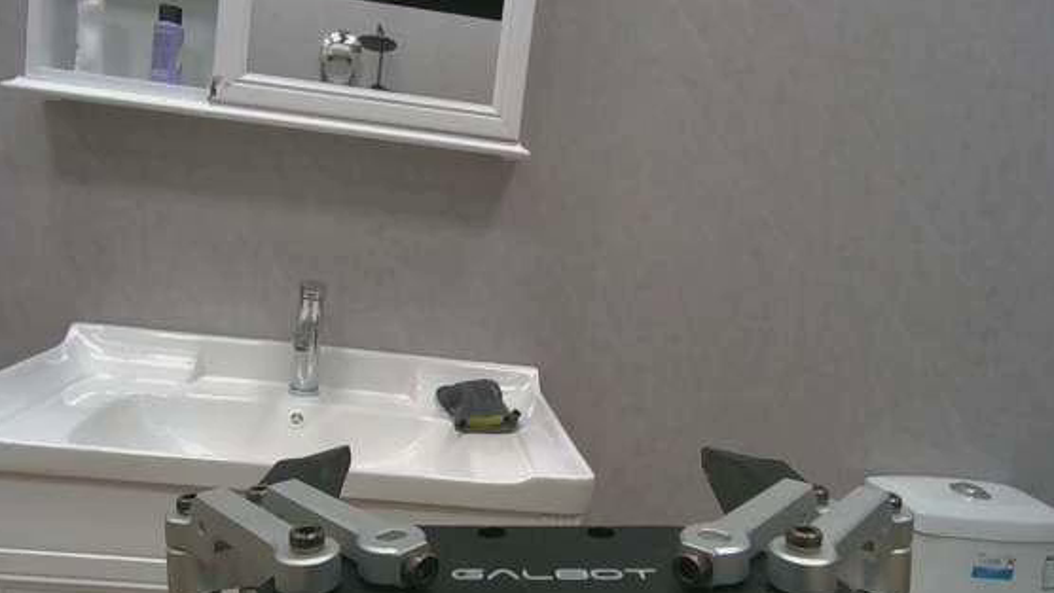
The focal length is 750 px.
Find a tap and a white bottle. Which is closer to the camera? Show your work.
Tap: pixel (304, 385), depth ~ 117.5 cm
White bottle: pixel (90, 0), depth ~ 105.7 cm
Depths: 105.7 < 117.5
Closer to the camera: white bottle
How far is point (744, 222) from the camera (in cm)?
127.4
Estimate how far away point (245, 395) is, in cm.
115.9
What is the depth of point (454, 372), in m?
1.237
